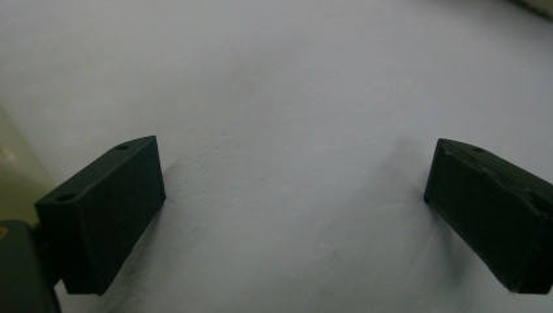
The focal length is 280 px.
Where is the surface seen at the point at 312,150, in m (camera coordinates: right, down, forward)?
(0.013, -0.002, 0.106)

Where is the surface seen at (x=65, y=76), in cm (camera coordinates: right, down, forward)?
(-8.8, -3.4, 11.8)

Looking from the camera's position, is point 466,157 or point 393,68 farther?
point 393,68

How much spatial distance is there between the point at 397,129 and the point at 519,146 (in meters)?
0.048

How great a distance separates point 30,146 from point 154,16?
0.077 meters

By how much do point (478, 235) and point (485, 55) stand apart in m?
0.098

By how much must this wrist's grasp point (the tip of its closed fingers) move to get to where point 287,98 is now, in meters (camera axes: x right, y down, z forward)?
(-0.005, -0.026, 0.004)

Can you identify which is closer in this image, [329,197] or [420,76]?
[329,197]

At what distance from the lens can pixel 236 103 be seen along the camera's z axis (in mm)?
114

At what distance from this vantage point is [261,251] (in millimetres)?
91

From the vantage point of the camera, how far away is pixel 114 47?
0.408ft

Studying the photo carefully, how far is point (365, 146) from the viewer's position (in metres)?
0.107

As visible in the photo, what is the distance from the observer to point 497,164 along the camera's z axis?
69 millimetres

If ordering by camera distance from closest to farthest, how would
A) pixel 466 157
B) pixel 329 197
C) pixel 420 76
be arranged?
pixel 466 157 → pixel 329 197 → pixel 420 76

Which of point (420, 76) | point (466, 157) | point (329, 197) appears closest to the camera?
point (466, 157)

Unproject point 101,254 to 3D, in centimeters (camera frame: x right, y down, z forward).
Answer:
(-3.8, 2.1, 6.1)

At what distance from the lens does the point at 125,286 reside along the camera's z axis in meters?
0.086

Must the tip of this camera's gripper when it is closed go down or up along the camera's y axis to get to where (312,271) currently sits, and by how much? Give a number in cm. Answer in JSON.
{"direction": "down", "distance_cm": 3.4}

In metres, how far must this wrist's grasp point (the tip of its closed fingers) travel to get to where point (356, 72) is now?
0.047

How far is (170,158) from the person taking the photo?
104mm

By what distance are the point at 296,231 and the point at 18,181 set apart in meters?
0.082

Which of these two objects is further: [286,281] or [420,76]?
[420,76]

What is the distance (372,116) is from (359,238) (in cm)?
4.8

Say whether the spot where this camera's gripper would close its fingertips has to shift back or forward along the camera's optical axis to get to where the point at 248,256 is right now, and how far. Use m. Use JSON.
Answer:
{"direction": "back", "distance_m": 0.021}

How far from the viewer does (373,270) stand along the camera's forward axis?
8.9 cm

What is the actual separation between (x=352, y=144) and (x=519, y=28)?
0.108 meters

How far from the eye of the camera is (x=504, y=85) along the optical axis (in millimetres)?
121
